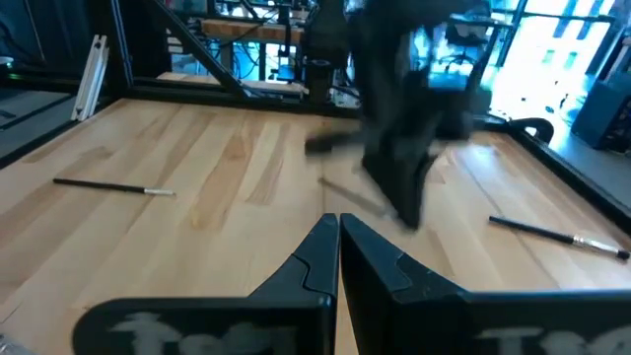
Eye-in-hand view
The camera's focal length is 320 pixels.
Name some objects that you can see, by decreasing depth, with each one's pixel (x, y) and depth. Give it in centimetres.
- wooden workbench: [213, 28], 145.6 cm
- wooden workbench: [293, 88], 65.0 cm
- white metal bracket: [88, 95], 50.8 cm
- wooden workbench: [138, 198], 34.1 cm

